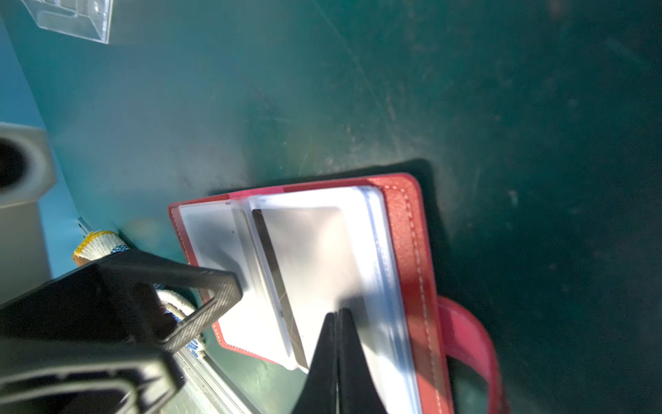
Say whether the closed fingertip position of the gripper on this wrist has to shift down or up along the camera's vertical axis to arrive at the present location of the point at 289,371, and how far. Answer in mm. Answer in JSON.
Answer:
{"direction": "down", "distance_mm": 53}

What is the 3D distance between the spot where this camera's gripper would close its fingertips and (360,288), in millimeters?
24

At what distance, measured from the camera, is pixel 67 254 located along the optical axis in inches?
19.79

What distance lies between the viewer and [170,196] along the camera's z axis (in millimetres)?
175

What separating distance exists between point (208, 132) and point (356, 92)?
0.294 feet

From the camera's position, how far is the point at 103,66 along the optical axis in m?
0.179

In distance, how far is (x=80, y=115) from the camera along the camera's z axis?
25.2cm

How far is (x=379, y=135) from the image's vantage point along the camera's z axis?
73mm

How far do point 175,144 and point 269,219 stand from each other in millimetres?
94

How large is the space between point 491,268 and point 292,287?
78 mm

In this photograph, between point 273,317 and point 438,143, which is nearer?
point 438,143

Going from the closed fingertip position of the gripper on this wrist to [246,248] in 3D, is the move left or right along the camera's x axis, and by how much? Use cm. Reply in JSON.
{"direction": "left", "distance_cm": 4.7}

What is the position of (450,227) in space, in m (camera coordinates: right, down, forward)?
(0.036, 0.008, 0.069)

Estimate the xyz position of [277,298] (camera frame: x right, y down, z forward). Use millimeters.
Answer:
(-26, 46, 115)

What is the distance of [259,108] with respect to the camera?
0.098m

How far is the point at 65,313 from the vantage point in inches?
4.46

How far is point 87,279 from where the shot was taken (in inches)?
4.70

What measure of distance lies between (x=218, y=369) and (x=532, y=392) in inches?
10.17

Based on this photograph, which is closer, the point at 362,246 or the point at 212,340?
the point at 362,246

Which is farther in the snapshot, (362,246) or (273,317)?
(273,317)

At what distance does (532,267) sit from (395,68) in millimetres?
61

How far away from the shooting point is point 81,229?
486 millimetres

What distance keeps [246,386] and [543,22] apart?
268 mm

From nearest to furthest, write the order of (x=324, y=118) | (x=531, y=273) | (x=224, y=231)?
(x=531, y=273) < (x=324, y=118) < (x=224, y=231)

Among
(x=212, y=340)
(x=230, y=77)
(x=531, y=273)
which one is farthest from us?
(x=212, y=340)

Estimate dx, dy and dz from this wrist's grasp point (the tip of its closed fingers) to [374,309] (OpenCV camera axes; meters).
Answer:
(0.010, -0.014, -0.012)

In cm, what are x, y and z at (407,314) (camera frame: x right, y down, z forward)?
(2.6, 3.6, 7.7)
